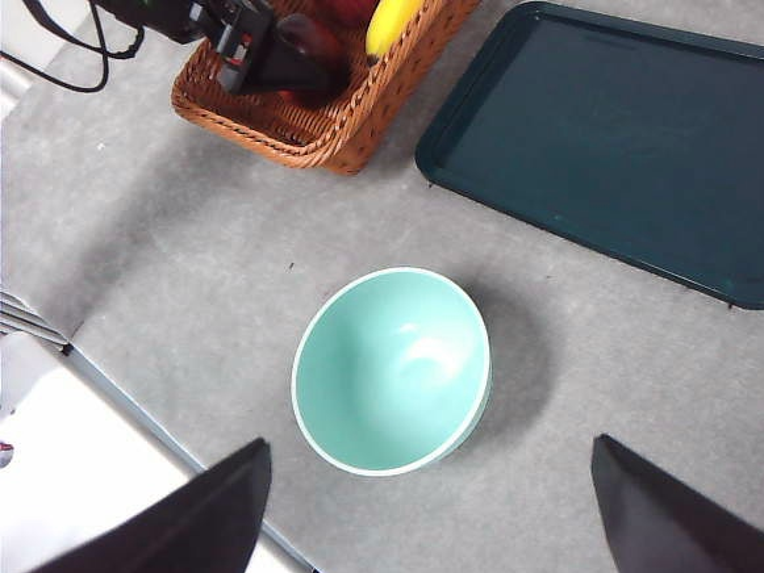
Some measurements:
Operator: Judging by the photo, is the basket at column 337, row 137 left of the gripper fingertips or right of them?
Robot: Left.
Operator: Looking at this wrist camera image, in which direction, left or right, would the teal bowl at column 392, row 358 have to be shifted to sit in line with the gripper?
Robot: Right.
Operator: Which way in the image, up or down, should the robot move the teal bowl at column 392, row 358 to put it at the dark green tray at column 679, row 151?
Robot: Up.
